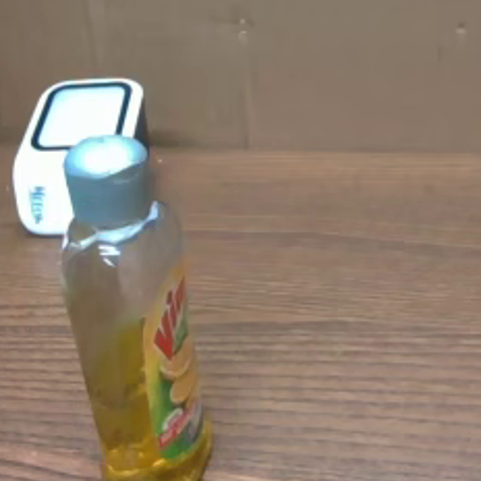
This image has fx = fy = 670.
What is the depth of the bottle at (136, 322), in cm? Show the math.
Physical size ≈ 4.5 cm
Opposite edges: (73, 331), (188, 315)
Size in the image = √((188 − 73)² + (331 − 315)²) = 116 px
Distance from the camera = focal length × physical size ÷ size in the image = 670 × 4.5 ÷ 116 = 26.0 cm
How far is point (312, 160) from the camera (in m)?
0.622
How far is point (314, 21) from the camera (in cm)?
59.1
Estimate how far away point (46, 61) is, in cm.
66.8
